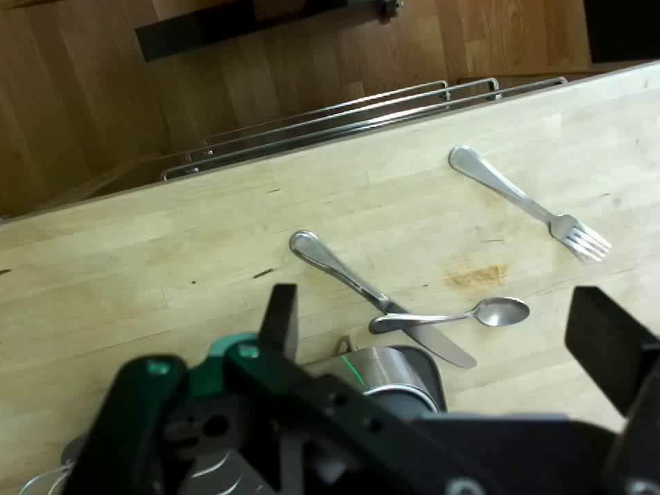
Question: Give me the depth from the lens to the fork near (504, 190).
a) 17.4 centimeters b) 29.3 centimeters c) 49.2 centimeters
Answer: c)

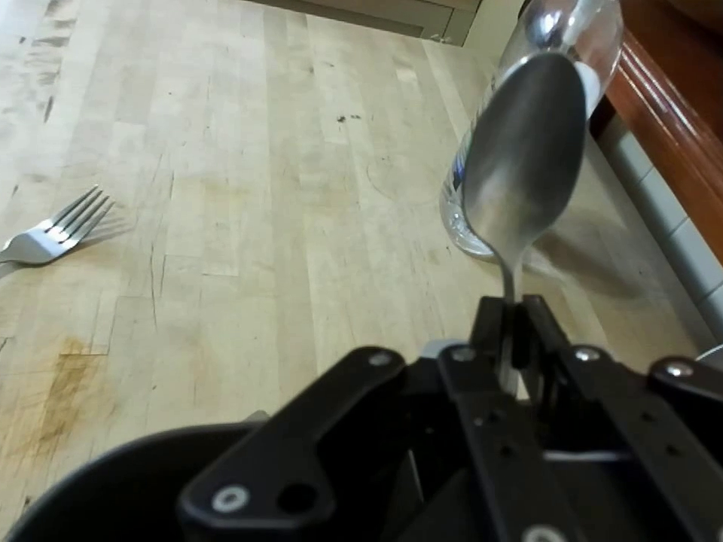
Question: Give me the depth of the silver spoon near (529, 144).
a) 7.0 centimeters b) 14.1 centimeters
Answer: b)

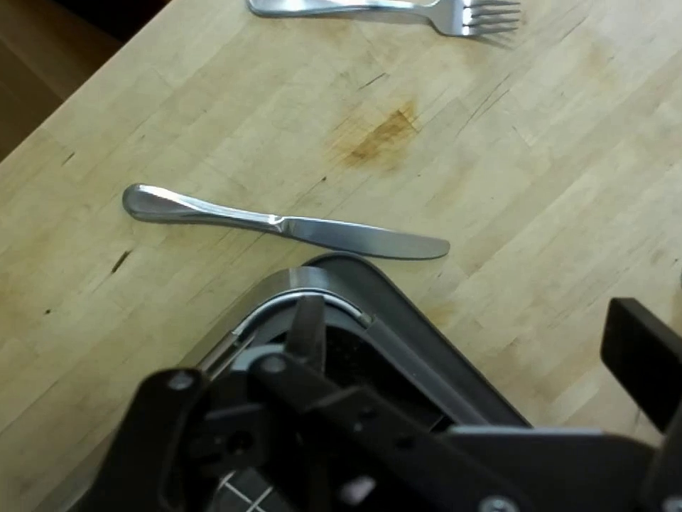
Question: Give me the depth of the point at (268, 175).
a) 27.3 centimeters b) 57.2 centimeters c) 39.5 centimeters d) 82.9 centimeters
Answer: c)

